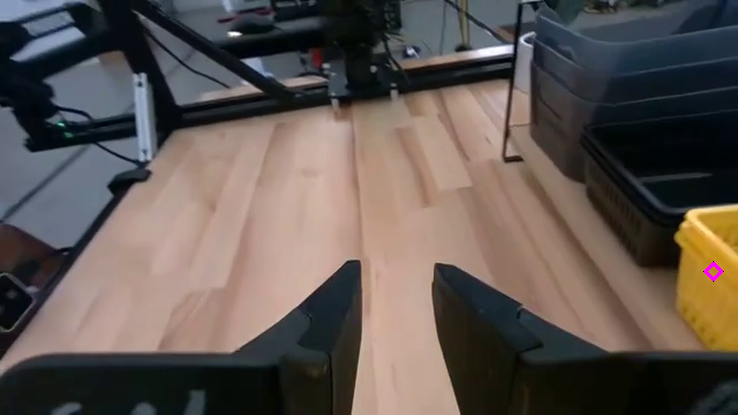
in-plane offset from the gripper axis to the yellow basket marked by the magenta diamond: Right: 6.4 inches, down: 1.5 inches.
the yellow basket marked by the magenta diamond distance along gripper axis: 2.6 inches.
